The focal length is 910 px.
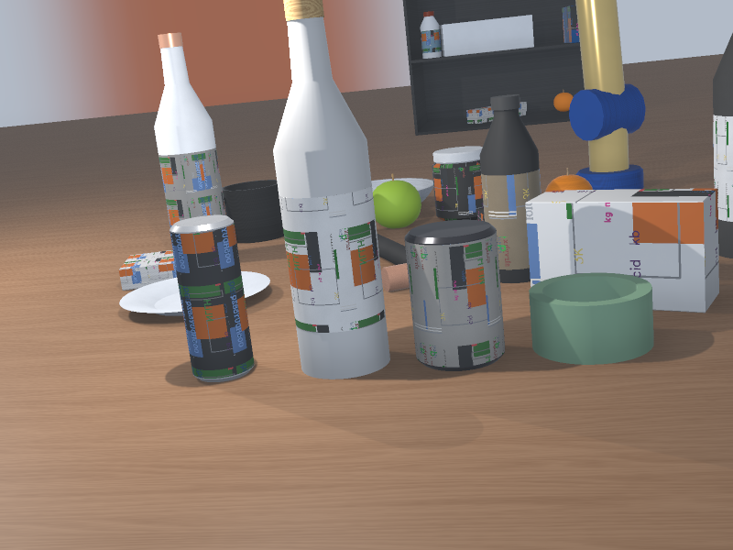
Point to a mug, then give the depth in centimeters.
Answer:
[254,210], 131.8 centimeters

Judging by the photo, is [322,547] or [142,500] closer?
[322,547]

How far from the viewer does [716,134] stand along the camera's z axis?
958mm

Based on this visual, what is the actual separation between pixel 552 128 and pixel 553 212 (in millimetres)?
1589

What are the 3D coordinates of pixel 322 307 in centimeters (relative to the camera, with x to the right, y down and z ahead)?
(-3.5, 2.6, 72.9)

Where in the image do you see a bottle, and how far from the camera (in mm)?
[328, 214], 709 mm

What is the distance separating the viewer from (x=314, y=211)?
70.9cm

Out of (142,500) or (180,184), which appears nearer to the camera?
(142,500)

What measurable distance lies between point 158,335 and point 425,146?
4.852ft

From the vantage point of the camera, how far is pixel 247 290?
1020mm

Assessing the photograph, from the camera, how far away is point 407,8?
251.9 centimetres

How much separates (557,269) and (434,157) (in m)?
0.489

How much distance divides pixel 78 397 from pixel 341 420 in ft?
0.814

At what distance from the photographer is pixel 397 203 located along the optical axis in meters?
1.279

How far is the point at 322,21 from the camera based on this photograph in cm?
70.5

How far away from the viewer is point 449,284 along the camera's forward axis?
2.327 ft

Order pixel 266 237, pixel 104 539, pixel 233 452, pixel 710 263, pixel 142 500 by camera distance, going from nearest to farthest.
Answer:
pixel 104 539 → pixel 142 500 → pixel 233 452 → pixel 710 263 → pixel 266 237

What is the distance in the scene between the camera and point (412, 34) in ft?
8.582

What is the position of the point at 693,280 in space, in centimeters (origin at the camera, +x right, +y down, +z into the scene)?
(28.7, 0.5, 80.3)
